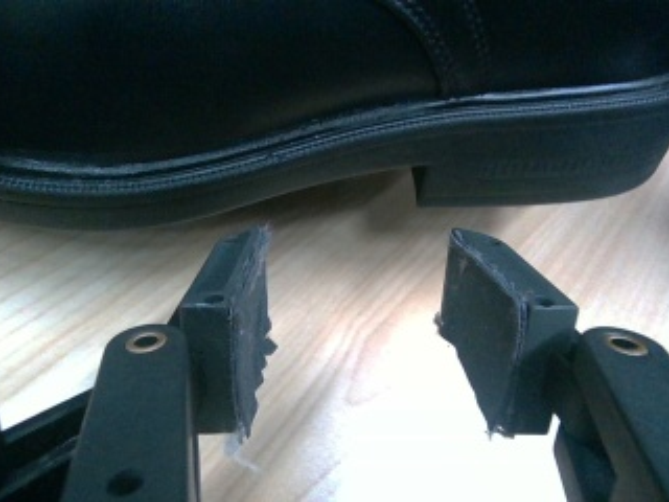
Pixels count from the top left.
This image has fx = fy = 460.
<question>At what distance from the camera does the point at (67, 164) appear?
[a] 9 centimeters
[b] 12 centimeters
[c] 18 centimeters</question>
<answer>[b] 12 centimeters</answer>
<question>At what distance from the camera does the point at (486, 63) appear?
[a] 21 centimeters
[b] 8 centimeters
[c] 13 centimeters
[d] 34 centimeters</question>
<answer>[c] 13 centimeters</answer>
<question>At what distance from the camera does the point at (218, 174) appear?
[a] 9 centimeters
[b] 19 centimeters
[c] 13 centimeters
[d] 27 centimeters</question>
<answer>[c] 13 centimeters</answer>
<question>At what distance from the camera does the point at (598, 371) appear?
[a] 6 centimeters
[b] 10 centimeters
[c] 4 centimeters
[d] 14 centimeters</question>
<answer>[a] 6 centimeters</answer>
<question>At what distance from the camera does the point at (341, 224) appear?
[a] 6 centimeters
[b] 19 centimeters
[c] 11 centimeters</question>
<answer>[b] 19 centimeters</answer>
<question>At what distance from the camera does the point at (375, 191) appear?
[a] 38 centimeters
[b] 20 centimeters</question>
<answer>[b] 20 centimeters</answer>
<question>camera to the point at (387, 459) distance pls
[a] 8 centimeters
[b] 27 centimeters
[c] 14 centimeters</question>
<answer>[c] 14 centimeters</answer>
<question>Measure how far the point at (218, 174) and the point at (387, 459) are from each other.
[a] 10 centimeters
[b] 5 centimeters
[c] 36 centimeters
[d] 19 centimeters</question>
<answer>[a] 10 centimeters</answer>
